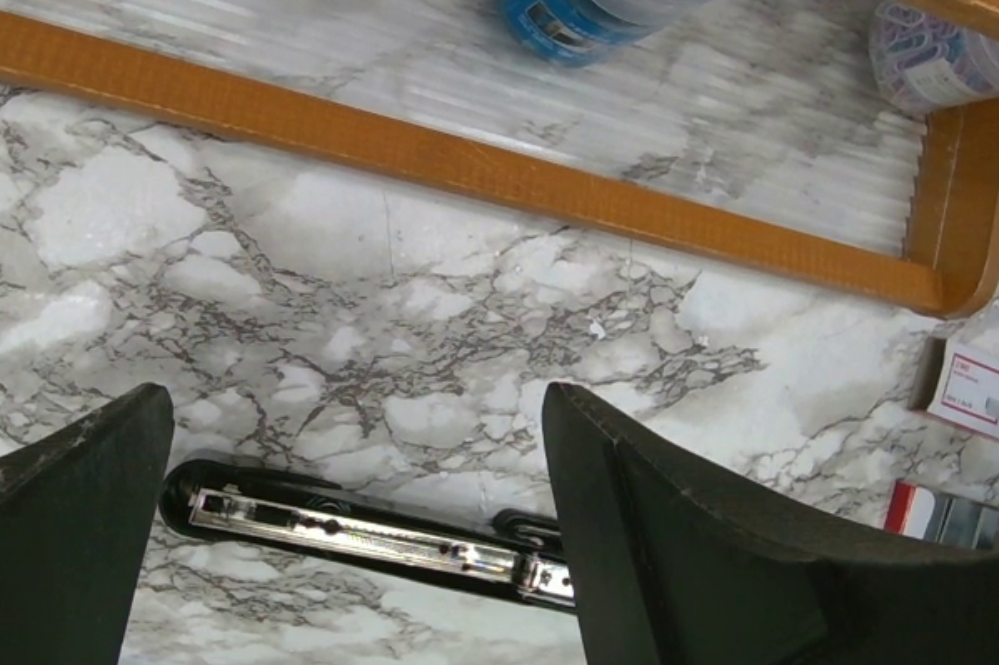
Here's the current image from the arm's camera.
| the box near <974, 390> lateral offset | 0.302 meters right |
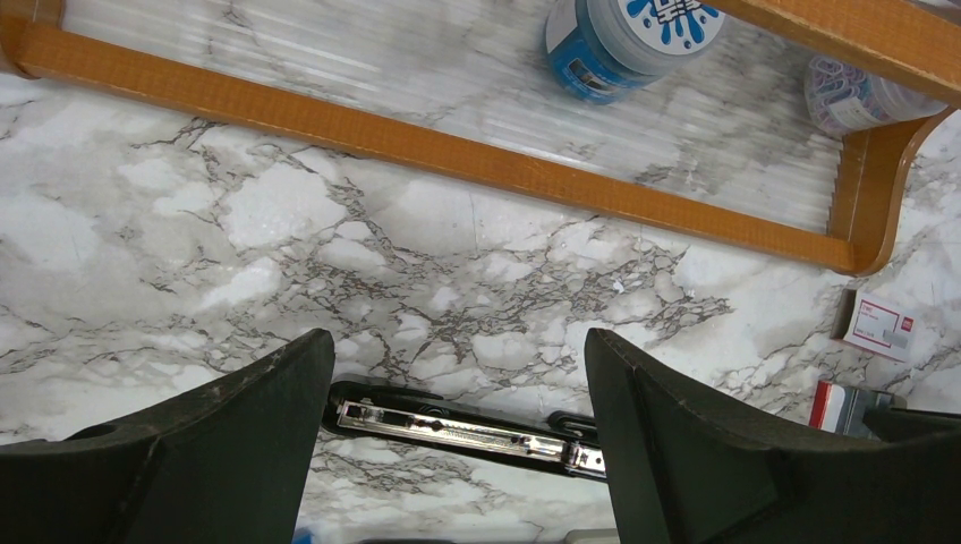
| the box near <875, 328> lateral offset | 0.298 meters right |
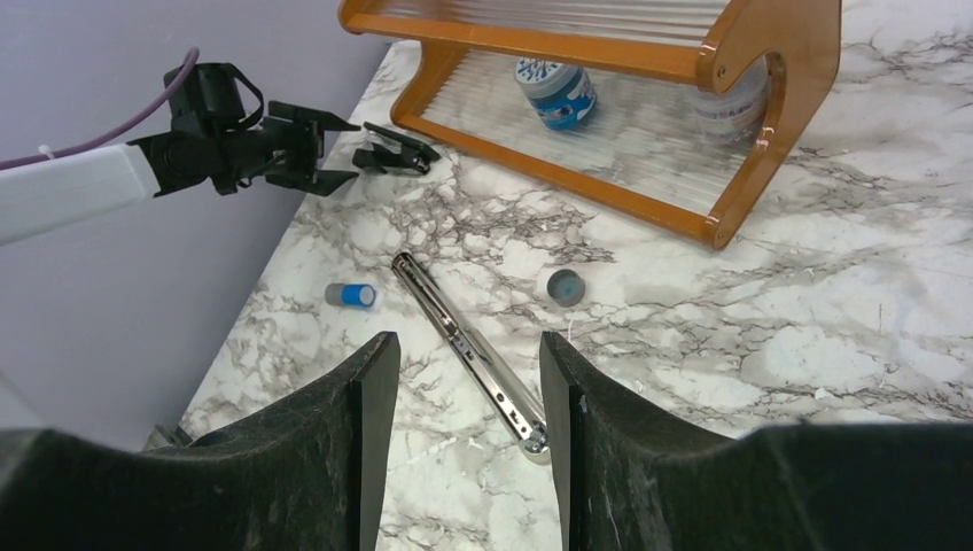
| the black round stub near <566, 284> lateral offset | 0.078 meters right |
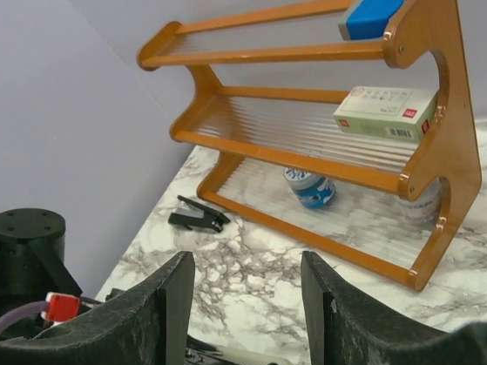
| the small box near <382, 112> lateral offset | 0.141 meters right |
